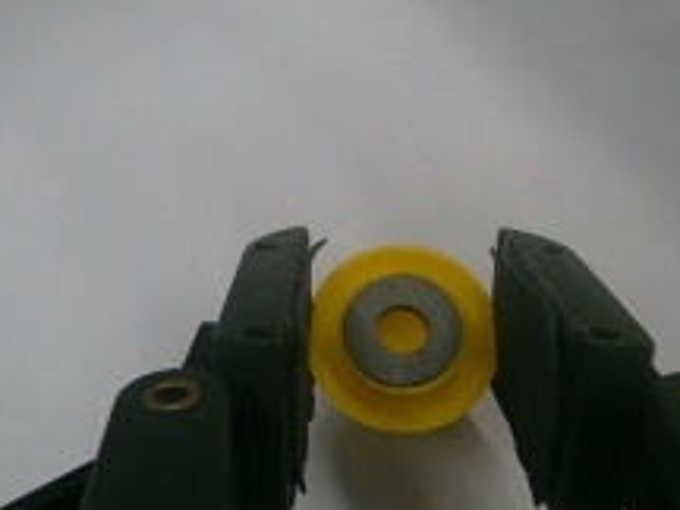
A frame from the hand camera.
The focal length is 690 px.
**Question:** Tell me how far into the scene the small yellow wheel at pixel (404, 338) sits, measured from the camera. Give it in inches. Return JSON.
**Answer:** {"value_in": 3.7}

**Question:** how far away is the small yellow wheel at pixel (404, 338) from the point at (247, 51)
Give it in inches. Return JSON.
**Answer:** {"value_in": 4.0}

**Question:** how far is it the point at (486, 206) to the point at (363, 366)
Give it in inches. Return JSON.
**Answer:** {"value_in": 2.4}

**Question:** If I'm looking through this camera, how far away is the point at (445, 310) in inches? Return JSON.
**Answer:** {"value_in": 3.6}

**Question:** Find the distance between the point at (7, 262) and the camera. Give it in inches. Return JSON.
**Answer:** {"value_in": 5.5}

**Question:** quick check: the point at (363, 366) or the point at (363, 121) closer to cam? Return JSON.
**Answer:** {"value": "point at (363, 366)"}

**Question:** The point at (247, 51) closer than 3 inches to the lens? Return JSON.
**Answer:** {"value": false}

